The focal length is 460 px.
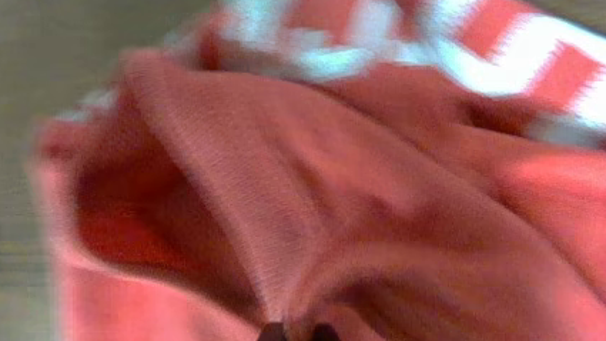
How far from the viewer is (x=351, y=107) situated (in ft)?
0.415

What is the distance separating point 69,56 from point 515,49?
7.81 inches

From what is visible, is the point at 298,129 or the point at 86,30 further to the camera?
the point at 86,30

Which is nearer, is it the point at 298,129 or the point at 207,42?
the point at 298,129

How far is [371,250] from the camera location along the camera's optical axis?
12.0 centimetres

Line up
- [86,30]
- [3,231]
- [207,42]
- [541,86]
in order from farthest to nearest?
[3,231]
[86,30]
[207,42]
[541,86]

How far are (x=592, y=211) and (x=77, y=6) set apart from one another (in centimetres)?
21.8

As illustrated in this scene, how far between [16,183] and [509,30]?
0.900ft

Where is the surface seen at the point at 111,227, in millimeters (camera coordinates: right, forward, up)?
(-59, 141, -18)

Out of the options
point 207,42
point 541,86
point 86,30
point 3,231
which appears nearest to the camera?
point 541,86

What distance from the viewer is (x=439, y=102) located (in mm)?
125

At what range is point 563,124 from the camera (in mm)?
114

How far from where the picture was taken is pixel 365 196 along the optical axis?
0.122 meters

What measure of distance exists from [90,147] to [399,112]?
8.7 cm

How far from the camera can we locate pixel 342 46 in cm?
13.2

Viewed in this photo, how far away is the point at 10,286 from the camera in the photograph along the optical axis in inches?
11.92

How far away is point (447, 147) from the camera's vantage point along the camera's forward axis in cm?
12.4

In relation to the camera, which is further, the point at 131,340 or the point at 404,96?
the point at 131,340

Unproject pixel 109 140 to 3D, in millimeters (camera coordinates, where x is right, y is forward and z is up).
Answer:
(-55, 131, 9)

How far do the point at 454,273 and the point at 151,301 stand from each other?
3.88 inches

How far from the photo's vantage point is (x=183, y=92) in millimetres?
124

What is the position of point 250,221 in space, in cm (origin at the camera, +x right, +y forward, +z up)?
(-1.4, 12.1, -1.3)

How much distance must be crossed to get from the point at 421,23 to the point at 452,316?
3.09 inches
